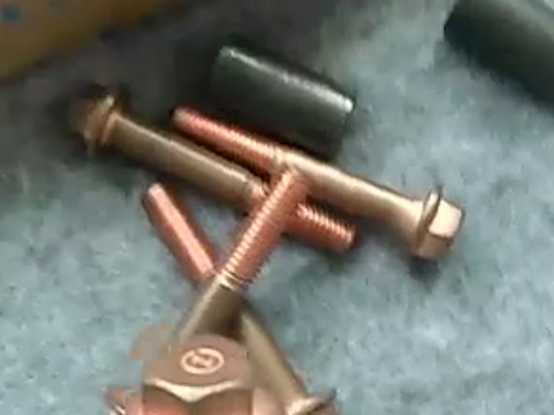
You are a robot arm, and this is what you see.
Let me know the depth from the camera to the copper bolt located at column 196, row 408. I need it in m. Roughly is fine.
0.11 metres
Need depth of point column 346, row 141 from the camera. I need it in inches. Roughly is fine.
9 inches
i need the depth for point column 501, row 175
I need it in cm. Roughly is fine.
22 centimetres
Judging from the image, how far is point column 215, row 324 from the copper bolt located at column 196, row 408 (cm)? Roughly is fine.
8 centimetres
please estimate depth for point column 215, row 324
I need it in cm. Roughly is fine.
19 centimetres
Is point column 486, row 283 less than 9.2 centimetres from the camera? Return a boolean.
false
